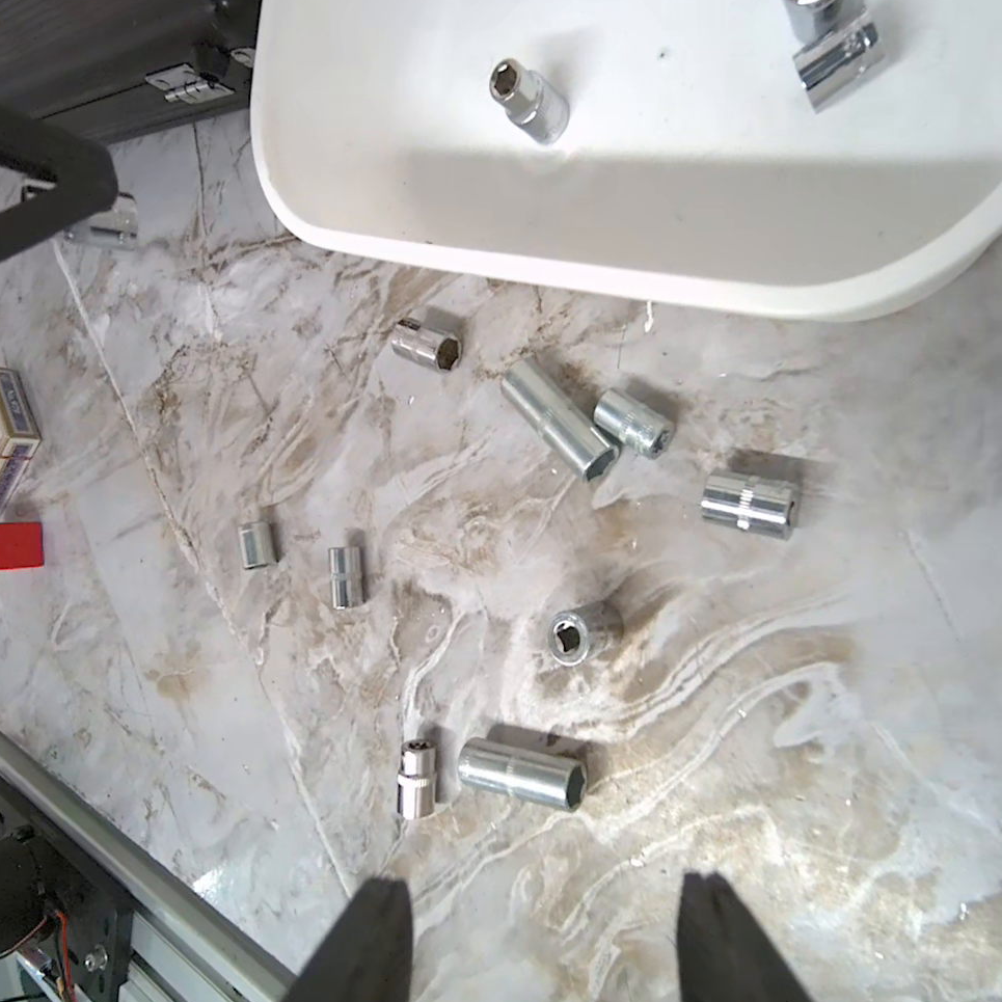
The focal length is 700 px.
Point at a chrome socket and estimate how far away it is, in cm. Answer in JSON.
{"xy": [537, 395], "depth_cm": 24.5}
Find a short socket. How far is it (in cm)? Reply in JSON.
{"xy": [641, 429], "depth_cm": 22.7}
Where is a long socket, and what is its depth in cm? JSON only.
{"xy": [495, 766], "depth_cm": 25.7}
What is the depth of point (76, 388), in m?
0.44
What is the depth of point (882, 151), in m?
0.20
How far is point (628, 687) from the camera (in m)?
0.24
